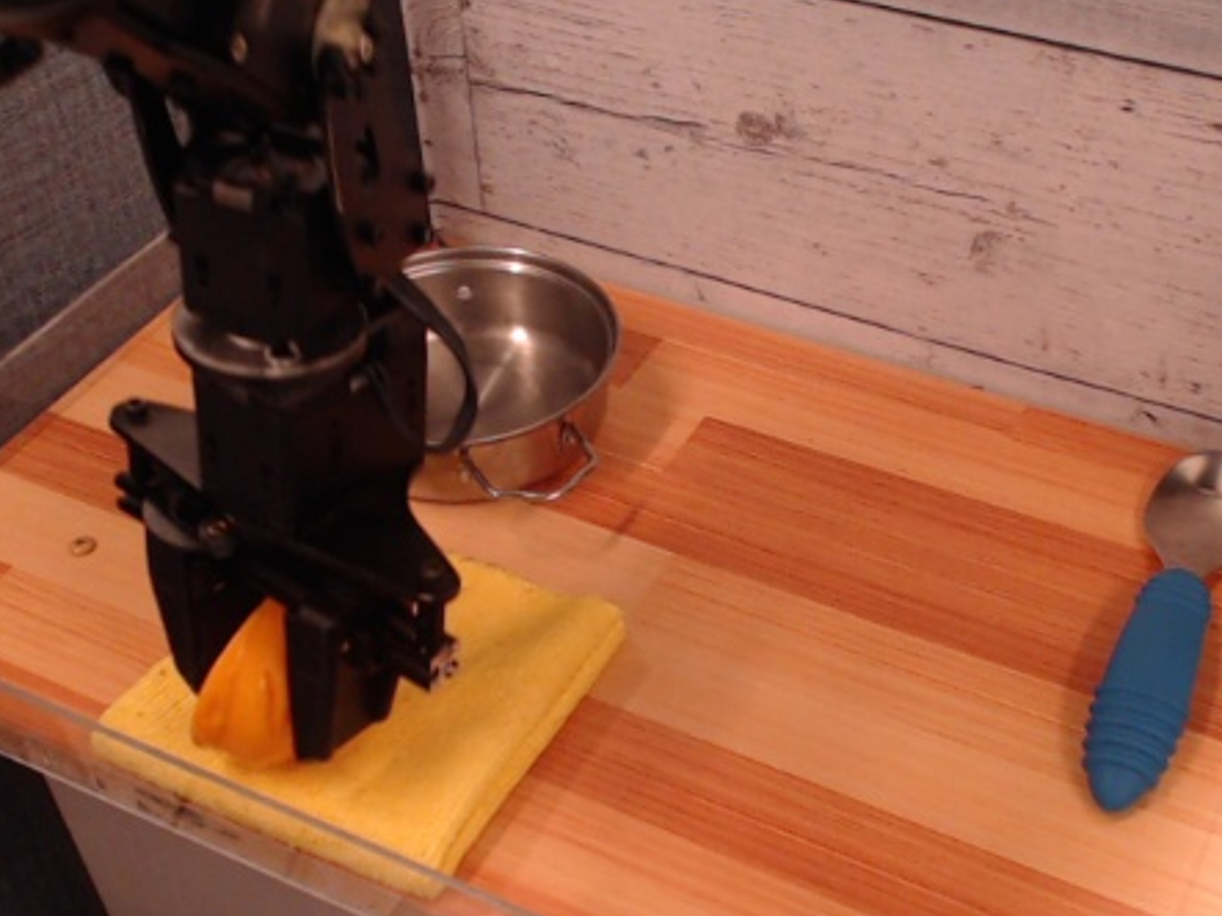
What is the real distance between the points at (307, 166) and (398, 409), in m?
0.07
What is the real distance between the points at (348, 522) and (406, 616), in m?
0.03
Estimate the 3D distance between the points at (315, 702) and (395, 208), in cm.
11.3
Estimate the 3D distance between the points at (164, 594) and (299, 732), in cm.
4.7
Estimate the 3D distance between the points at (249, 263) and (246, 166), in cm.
1.8
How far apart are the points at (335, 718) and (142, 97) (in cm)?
14.1
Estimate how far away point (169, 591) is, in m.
0.40
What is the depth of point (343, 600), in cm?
37.0
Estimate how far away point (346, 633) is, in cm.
36.7
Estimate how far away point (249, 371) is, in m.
0.33
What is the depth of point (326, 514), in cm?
37.1
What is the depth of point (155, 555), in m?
0.39
